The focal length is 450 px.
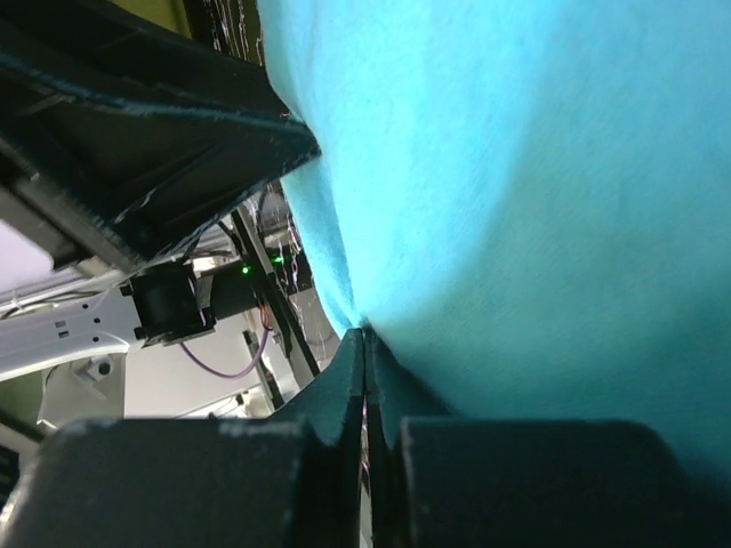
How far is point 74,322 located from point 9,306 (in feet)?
1.389

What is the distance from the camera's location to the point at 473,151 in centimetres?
9.2

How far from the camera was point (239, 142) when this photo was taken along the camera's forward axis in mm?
155

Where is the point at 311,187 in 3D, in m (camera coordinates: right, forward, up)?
(-0.024, 0.179, 0.036)

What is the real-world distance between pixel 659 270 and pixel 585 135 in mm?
24

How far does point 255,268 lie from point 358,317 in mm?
398

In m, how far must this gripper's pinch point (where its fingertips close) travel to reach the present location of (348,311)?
0.013

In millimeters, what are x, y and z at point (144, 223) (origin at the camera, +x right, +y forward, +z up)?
(-84, 165, 21)

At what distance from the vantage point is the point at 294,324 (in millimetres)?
478

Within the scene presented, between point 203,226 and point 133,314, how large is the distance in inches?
13.45

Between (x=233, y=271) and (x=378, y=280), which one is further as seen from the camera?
(x=233, y=271)

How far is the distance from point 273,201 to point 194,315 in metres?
0.207

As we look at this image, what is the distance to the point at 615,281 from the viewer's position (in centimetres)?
7.6

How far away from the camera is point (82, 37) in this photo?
156 mm

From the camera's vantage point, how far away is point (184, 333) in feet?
1.579

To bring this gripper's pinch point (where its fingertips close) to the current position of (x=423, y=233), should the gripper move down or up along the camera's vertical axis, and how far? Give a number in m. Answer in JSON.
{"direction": "up", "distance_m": 0.031}

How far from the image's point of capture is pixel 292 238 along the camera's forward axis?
0.322 metres

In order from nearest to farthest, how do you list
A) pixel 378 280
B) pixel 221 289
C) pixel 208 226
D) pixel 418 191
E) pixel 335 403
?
pixel 335 403 < pixel 418 191 < pixel 378 280 < pixel 208 226 < pixel 221 289

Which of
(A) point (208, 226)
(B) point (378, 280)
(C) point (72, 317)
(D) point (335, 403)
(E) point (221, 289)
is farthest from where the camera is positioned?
(E) point (221, 289)

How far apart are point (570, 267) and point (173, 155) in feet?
0.430

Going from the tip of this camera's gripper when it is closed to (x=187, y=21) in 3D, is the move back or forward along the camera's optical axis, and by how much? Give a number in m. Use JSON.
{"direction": "forward", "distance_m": 0.192}

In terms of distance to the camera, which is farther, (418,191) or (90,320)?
(90,320)

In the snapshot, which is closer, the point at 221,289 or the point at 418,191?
the point at 418,191

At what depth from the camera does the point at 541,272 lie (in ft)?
0.285

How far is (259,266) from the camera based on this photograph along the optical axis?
1.729ft

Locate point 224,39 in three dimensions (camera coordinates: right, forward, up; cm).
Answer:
(-10.2, 31.0, 16.8)

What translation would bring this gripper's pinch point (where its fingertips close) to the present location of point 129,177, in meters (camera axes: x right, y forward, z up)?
(-0.081, 0.003, 0.054)
